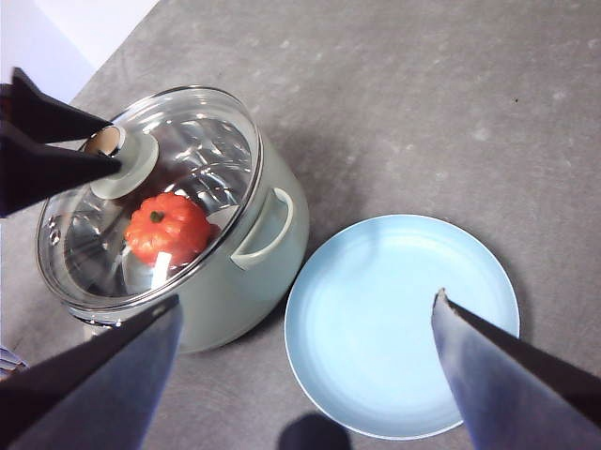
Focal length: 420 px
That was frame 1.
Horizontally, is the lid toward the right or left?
Left.
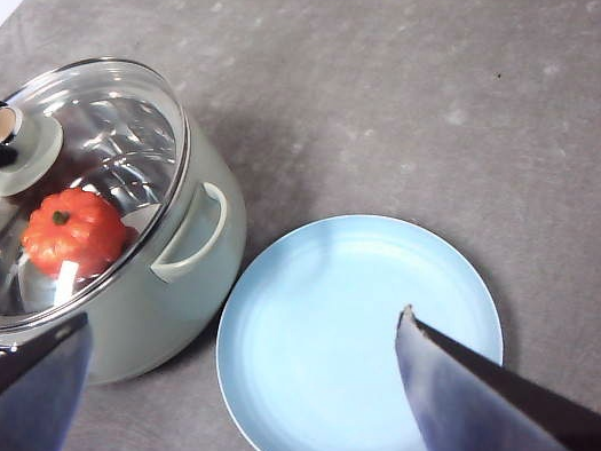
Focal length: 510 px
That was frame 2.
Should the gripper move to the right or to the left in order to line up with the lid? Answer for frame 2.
Left.
